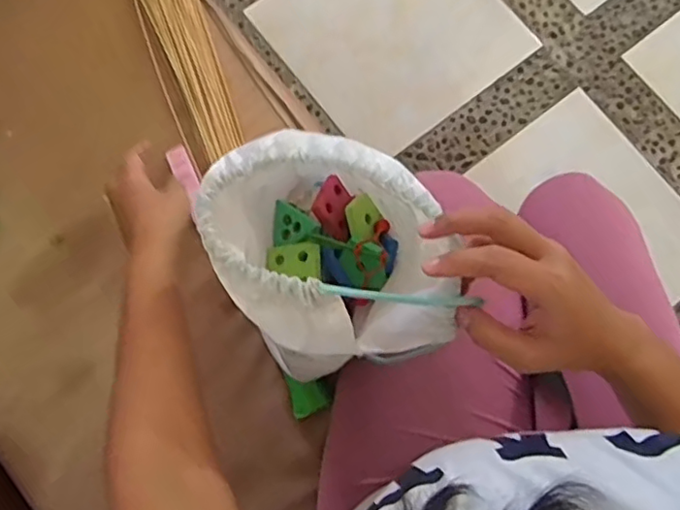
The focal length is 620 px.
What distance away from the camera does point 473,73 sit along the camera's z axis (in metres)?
1.129

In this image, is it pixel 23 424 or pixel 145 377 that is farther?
pixel 23 424

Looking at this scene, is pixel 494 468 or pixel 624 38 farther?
pixel 624 38

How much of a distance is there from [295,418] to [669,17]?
1.035m

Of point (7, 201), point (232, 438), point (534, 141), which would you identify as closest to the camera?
point (232, 438)

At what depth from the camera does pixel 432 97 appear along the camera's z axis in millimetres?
1121

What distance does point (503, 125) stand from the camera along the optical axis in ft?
3.691

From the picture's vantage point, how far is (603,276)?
25.11 inches

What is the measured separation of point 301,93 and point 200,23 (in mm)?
396

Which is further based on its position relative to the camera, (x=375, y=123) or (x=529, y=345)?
(x=375, y=123)

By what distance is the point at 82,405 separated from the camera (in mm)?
670

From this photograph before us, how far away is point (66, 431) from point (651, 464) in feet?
1.873

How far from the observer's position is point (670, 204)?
3.606 feet

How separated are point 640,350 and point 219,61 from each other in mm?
563

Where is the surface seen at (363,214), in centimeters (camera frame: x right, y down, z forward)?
(2.2, -3.8, 58.7)

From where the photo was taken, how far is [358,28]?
1.142 metres

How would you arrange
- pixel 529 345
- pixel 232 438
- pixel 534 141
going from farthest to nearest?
pixel 534 141 > pixel 232 438 > pixel 529 345

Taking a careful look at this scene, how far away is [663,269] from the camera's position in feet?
3.669

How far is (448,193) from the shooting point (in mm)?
691

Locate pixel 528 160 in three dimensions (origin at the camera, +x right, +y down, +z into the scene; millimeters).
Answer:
(337, -169, 1099)

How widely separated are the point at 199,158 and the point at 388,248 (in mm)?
261

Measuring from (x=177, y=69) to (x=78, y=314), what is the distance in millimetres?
303

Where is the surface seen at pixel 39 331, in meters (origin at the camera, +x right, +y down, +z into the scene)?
(-0.330, 0.084, 0.683)
